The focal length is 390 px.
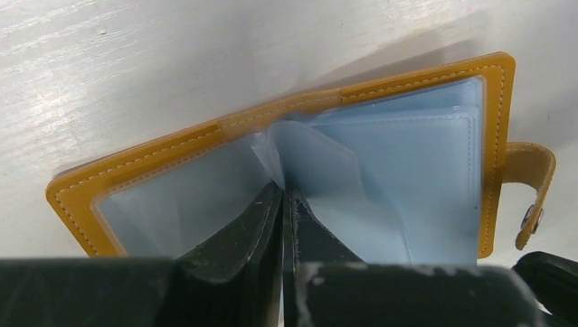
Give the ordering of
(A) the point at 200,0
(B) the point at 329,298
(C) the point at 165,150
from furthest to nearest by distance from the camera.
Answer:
(C) the point at 165,150
(A) the point at 200,0
(B) the point at 329,298

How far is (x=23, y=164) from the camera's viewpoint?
123mm

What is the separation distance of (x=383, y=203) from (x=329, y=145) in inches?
1.29

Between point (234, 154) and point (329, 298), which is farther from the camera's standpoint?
point (234, 154)

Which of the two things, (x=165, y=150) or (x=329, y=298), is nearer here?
(x=329, y=298)

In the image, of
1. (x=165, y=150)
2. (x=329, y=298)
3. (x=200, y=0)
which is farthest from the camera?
(x=165, y=150)

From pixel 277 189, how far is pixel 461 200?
0.069 metres

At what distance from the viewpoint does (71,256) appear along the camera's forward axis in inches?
5.89

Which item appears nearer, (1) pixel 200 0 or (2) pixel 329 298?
(2) pixel 329 298

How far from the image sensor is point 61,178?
12.7 centimetres

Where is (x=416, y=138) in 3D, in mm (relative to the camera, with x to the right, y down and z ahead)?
(44, -9, 133)

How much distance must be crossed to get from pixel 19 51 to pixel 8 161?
35mm

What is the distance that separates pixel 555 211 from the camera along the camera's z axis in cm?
22.0

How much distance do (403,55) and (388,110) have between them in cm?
2.3

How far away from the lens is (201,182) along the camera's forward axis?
0.468ft

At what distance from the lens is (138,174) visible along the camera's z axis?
13.5 cm

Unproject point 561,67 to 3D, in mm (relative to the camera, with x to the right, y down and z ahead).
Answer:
(118, -42, 165)

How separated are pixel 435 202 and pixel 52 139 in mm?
132

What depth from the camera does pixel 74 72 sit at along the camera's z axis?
11.3 cm

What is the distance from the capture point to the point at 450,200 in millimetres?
145

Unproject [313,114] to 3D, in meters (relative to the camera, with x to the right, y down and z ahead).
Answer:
(0.009, -0.017, 0.137)

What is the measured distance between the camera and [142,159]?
132 mm

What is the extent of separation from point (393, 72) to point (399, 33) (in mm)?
14
